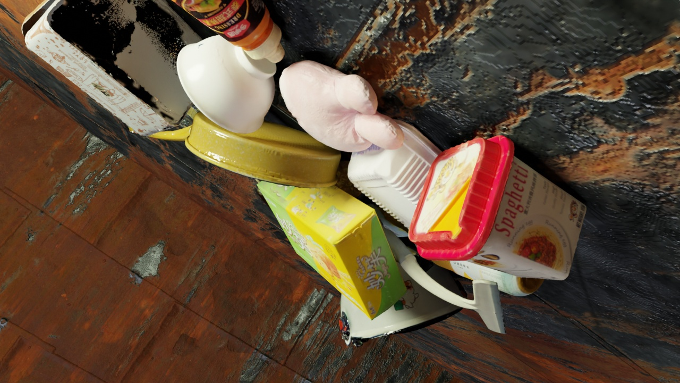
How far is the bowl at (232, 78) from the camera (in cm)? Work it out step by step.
Endpoints: (176, 59), (270, 106)
Actual size: about 11.5 cm
Apparent size = sqrt((270 - 176)^2 + (106 - 59)^2) = 105 px
Focal length: about 490 px
Depth = focal length * actual size / apparent size = 490 * 11.5 / 105 = 53.7 cm
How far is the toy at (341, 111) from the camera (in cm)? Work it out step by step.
Endpoints: (283, 71), (401, 145)
Actual size: about 14.4 cm
Apparent size = sqrt((401 - 283)^2 + (145 - 71)^2) = 139 px
Depth = focal length * actual size / apparent size = 490 * 14.4 / 139 = 50.8 cm
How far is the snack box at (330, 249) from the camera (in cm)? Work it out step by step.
Endpoints: (261, 181), (394, 304)
Actual size: about 25.4 cm
Apparent size = sqrt((394 - 261)^2 + (304 - 181)^2) = 181 px
Depth = focal length * actual size / apparent size = 490 * 25.4 / 181 = 68.8 cm
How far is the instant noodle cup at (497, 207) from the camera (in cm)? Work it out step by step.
Endpoints: (422, 188), (581, 231)
Actual size: about 15.4 cm
Apparent size = sqrt((581 - 422)^2 + (231 - 188)^2) = 165 px
Depth = focal length * actual size / apparent size = 490 * 15.4 / 165 = 45.7 cm
